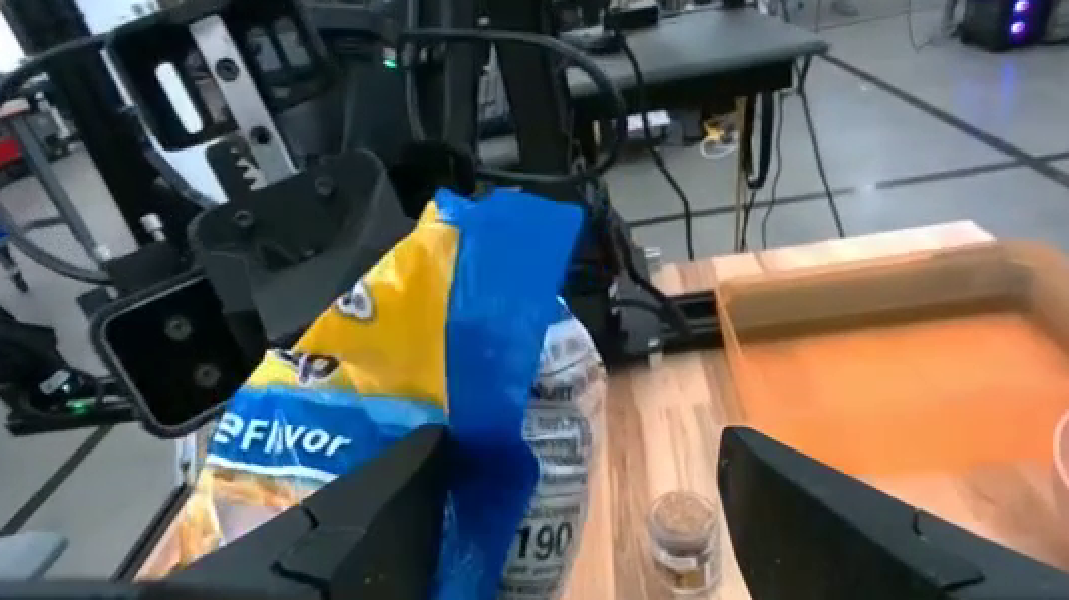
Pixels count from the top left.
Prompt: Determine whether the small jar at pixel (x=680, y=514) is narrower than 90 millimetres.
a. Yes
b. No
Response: a. Yes

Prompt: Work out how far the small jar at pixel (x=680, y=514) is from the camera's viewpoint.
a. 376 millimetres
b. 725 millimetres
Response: a. 376 millimetres

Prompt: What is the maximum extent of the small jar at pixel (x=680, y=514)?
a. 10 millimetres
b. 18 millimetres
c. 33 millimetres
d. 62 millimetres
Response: d. 62 millimetres

